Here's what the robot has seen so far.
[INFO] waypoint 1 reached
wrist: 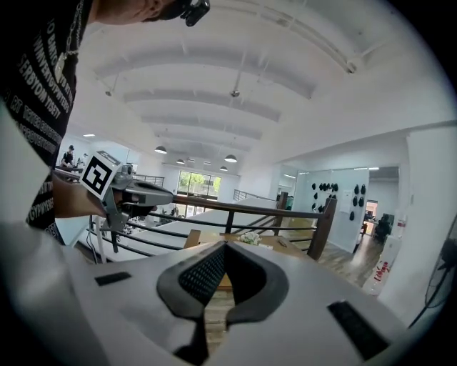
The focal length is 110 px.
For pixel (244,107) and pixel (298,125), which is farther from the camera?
pixel (244,107)

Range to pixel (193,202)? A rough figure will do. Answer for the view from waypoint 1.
1.0 metres

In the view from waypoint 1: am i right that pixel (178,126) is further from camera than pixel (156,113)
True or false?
true

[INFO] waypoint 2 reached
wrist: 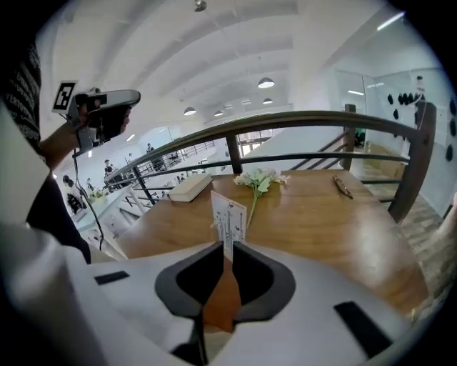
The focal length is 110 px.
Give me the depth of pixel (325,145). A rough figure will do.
1.4 metres

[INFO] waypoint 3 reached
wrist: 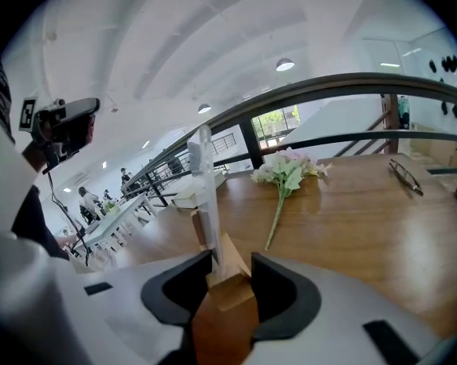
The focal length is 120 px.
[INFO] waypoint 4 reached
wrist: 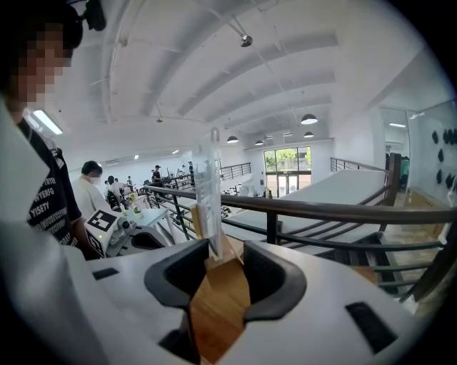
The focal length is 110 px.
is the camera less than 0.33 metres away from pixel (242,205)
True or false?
false

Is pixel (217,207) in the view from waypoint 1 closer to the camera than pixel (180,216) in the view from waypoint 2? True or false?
false

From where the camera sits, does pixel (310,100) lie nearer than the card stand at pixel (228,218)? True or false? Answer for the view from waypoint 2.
false

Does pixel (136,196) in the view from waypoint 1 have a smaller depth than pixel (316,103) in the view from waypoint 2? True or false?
true

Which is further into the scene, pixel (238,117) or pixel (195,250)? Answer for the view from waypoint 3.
pixel (238,117)

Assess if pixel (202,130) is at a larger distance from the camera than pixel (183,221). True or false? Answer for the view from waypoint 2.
true

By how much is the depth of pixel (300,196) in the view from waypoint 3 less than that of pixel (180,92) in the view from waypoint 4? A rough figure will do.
2.3 metres

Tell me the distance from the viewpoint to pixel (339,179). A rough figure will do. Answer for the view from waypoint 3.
0.2 metres

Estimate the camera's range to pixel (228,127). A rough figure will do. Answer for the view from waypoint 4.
5.3 metres

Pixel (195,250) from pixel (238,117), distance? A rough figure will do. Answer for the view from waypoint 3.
0.5 metres

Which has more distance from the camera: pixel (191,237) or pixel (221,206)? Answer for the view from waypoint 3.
pixel (221,206)

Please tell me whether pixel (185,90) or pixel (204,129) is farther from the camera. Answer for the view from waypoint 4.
pixel (204,129)

